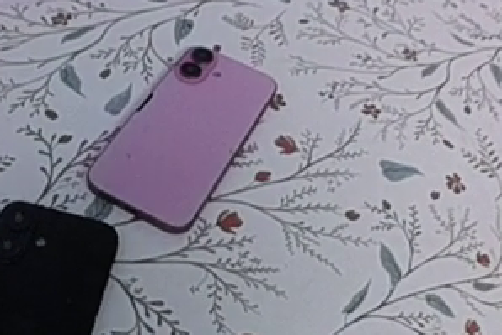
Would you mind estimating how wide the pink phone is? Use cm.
6.8 cm.

